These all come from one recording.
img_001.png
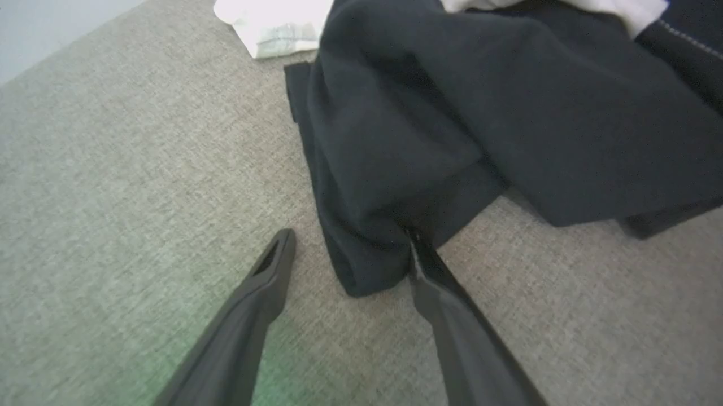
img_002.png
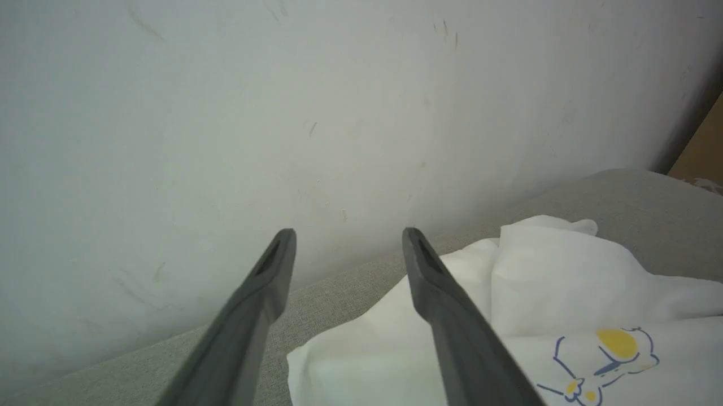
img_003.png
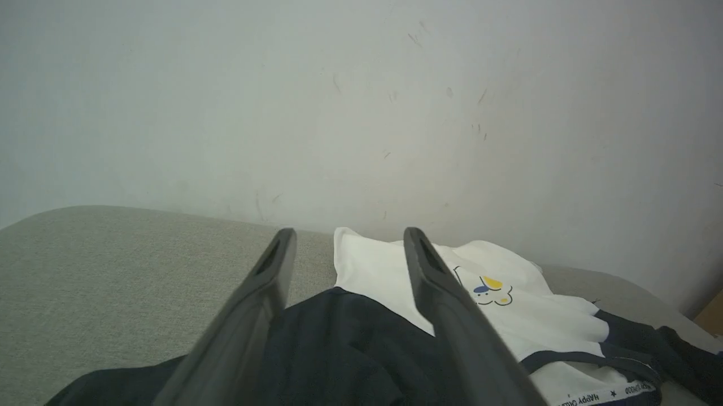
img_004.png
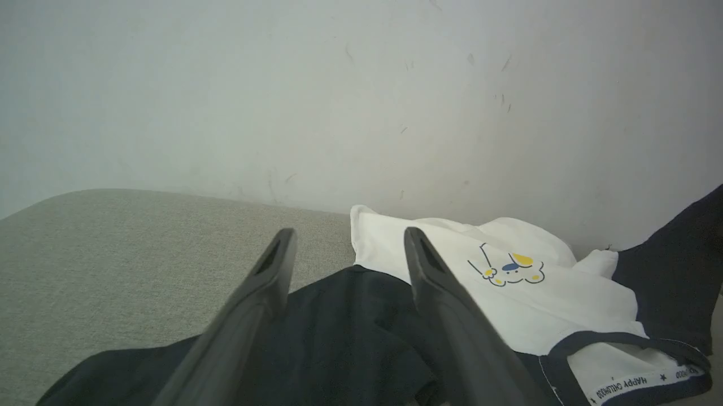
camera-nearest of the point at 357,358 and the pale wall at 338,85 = the point at 357,358
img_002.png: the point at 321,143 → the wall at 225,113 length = 9.3cm
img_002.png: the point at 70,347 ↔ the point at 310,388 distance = 32.2cm
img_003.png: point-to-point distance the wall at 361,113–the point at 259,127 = 18.3cm
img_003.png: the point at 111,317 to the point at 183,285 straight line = 6.0cm
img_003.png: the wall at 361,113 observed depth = 49.6cm
